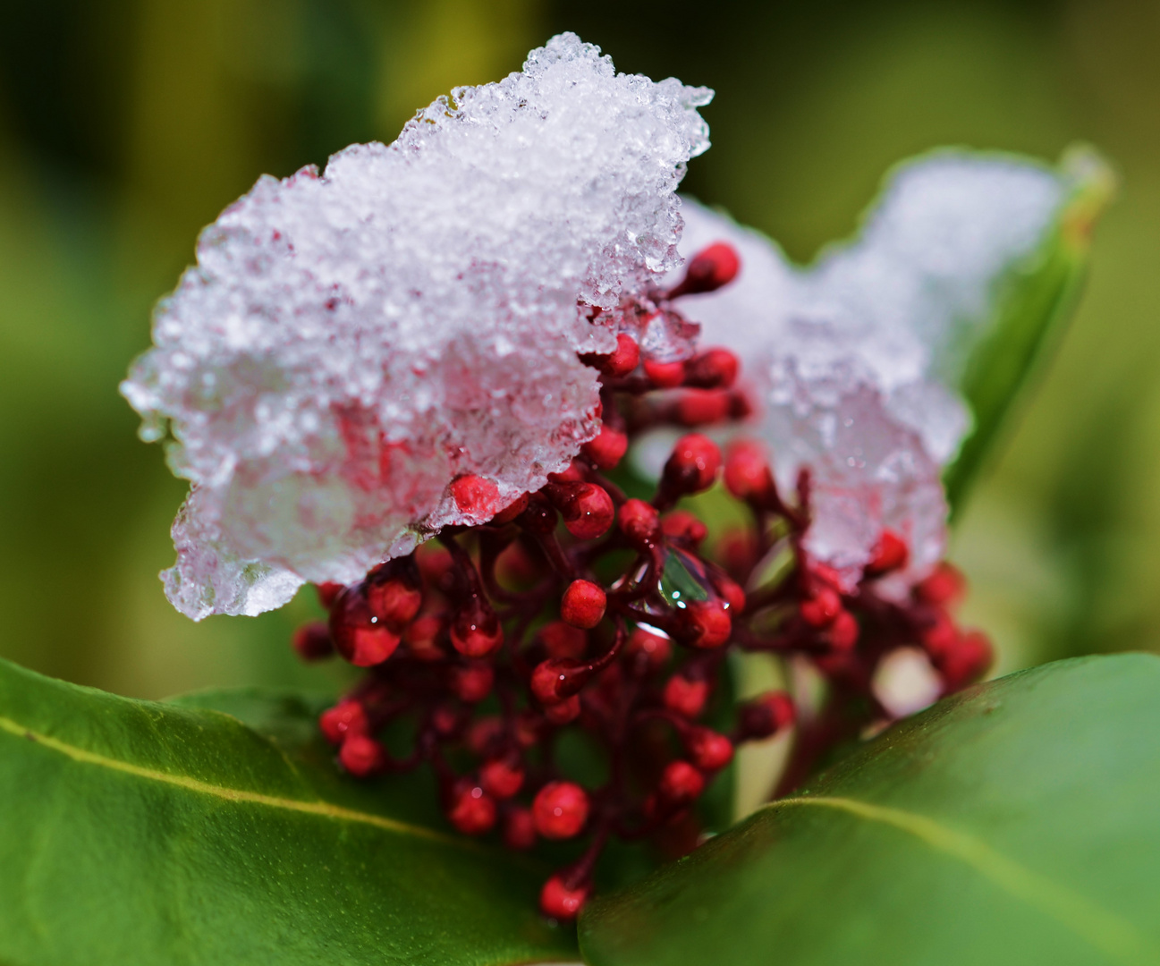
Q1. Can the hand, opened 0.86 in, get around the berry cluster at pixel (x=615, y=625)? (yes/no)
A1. no

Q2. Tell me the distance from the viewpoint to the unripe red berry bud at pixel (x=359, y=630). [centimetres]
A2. ~9.1 cm

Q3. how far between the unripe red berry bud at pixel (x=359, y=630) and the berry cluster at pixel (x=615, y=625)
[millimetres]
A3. ~15 mm

